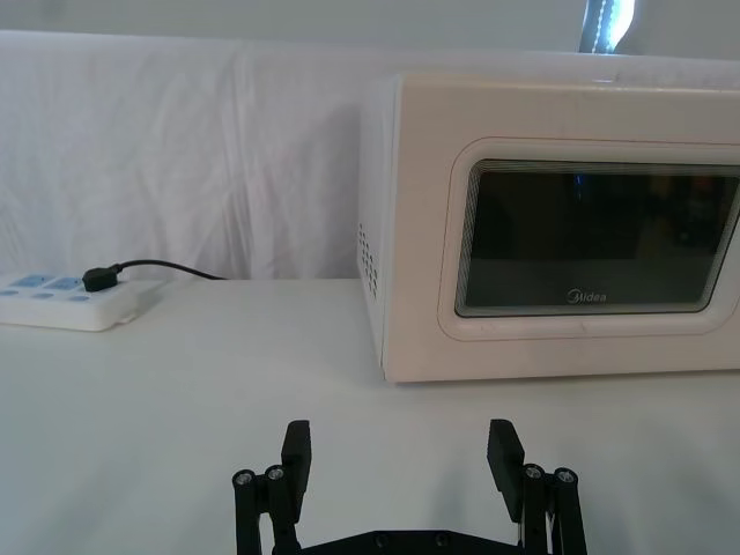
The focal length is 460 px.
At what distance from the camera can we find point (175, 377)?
410 millimetres

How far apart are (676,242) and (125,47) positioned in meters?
0.659

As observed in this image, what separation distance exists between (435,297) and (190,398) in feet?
0.721

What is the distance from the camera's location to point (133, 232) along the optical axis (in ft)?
2.144

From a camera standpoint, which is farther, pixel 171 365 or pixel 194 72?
pixel 194 72

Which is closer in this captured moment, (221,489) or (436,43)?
(221,489)

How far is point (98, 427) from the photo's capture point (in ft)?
1.128

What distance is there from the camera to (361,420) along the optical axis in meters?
0.362

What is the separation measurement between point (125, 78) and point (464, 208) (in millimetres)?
505

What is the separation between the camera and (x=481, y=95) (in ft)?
0.987

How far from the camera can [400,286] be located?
14.02 inches

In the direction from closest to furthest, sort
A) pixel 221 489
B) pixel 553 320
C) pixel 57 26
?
1. pixel 221 489
2. pixel 553 320
3. pixel 57 26

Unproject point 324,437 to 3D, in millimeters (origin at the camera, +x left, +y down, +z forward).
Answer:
(37, 120, 342)

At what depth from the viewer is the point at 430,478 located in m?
0.308

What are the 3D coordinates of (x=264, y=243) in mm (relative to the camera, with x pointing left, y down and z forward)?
(163, -50, 679)

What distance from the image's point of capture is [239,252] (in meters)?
0.681

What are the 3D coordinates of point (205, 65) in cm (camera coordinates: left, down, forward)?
(21.9, -27.5, 59.1)

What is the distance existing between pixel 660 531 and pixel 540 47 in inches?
32.65

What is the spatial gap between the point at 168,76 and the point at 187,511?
53.4cm

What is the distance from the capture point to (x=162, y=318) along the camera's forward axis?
51.7 centimetres

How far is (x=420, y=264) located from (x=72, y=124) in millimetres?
535

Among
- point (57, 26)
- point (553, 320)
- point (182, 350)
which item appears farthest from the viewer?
point (57, 26)
